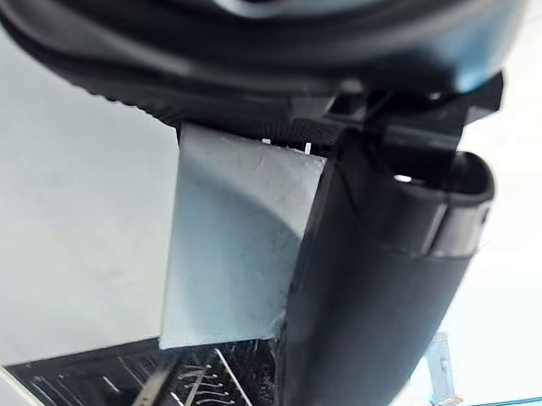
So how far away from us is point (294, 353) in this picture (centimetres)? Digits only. 7.5
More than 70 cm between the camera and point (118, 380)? no
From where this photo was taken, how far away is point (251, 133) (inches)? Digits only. 3.3
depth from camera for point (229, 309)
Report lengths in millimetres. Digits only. 91
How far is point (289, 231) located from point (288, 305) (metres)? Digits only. 0.023
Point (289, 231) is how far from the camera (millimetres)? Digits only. 91
